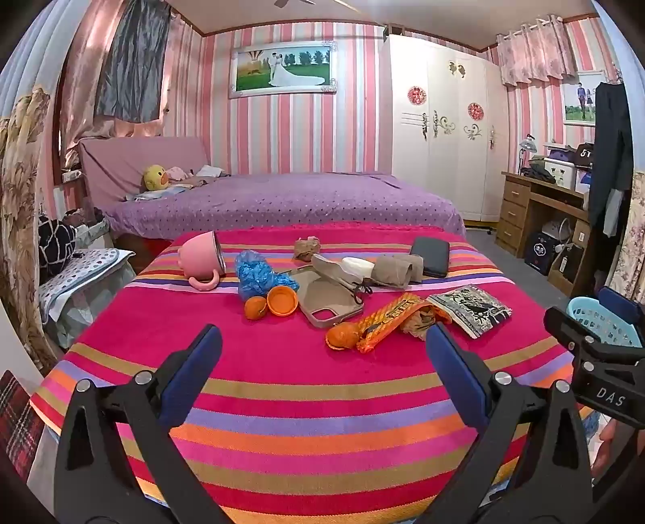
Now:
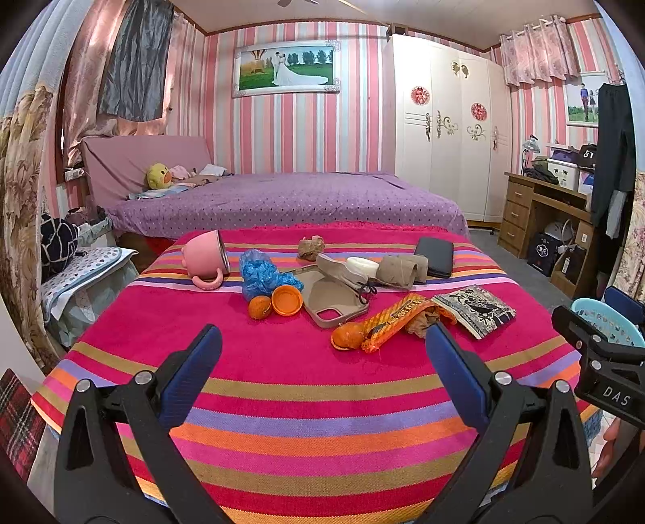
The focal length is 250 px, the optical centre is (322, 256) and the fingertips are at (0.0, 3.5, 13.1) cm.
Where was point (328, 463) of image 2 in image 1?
[320, 462]
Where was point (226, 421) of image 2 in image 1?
[221, 420]
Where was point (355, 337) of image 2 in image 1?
[350, 336]
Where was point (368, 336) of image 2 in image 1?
[363, 336]
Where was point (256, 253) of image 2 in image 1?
[251, 254]
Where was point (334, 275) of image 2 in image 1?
[329, 275]
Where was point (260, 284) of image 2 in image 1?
[255, 285]
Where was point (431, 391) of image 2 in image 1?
[425, 391]
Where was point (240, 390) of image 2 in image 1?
[236, 390]
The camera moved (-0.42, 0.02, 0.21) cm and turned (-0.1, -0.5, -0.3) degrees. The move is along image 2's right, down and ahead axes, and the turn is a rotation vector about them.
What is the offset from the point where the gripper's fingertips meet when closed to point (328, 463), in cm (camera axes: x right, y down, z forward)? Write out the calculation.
Same point in image 1: (320, 462)
Lens distortion: too large to triangulate
Estimated depth ≈ 13.7 cm
Right of the camera ≈ 0.5 cm
Down from the camera ≈ 15.3 cm
From the fingertips = (right, down, depth) − fingertips = (0.5, 15.3, 13.7) − (0.0, 3.5, 13.1) = (0.5, 11.8, 0.6) cm
Is that point where the fingertips would close? no
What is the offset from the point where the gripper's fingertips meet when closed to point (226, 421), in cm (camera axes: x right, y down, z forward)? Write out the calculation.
Same point in image 1: (221, 420)
Lens distortion: too large to triangulate
Estimated depth ≈ 16.6 cm
Right of the camera ≈ -8.1 cm
Down from the camera ≈ 13.9 cm
From the fingertips = (right, down, depth) − fingertips = (-8.1, 13.9, 16.6) − (0.0, 3.5, 13.1) = (-8.1, 10.4, 3.5) cm
Is that point where the fingertips would close? no
